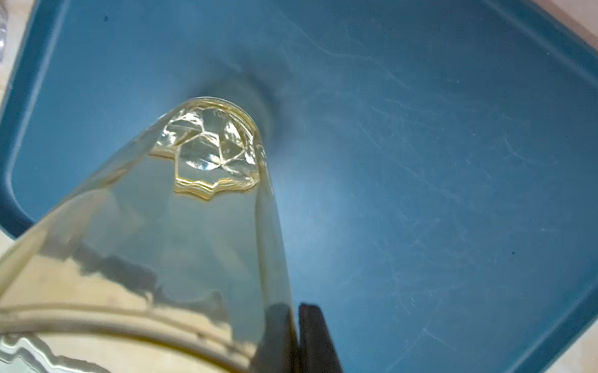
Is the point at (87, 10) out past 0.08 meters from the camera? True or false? true
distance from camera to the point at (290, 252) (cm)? Seen from the camera, the point at (290, 252) lies at a depth of 23.6 centimeters.
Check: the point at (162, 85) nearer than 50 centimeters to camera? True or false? true
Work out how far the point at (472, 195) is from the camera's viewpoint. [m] Looking through the camera, the point at (472, 195) is about 0.222 meters away.
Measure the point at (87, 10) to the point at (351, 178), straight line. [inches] The distance of the point at (87, 10) from the point at (351, 178) is about 7.0 inches.
